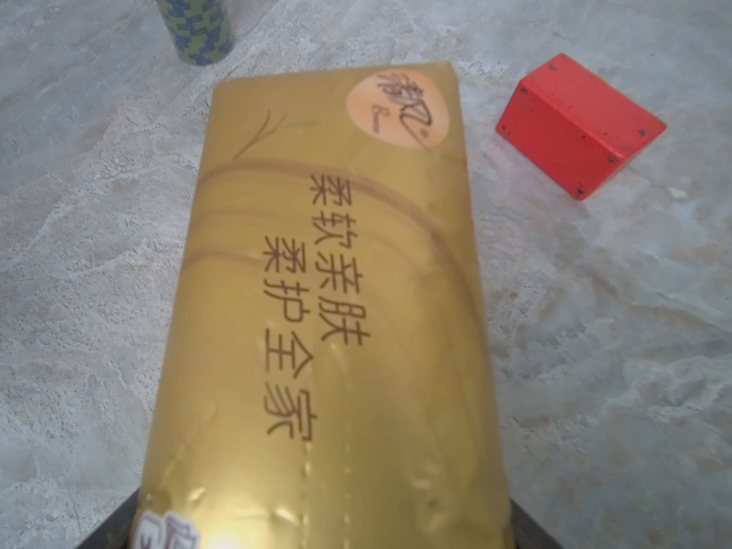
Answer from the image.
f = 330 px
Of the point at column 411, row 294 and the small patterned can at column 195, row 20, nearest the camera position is the point at column 411, row 294.
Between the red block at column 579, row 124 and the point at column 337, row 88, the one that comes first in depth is the point at column 337, row 88.
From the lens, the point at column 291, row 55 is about 22.7cm away.
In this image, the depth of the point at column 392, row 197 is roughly 8.6cm.
